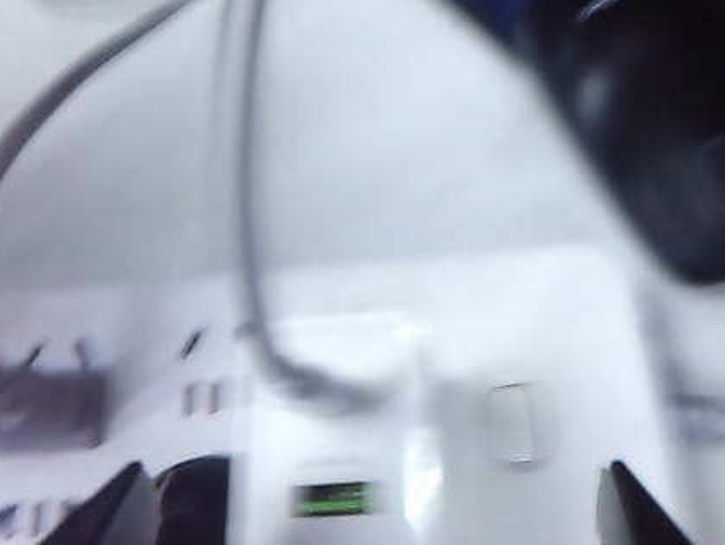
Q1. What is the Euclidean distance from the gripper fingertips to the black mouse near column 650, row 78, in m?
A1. About 0.155 m.

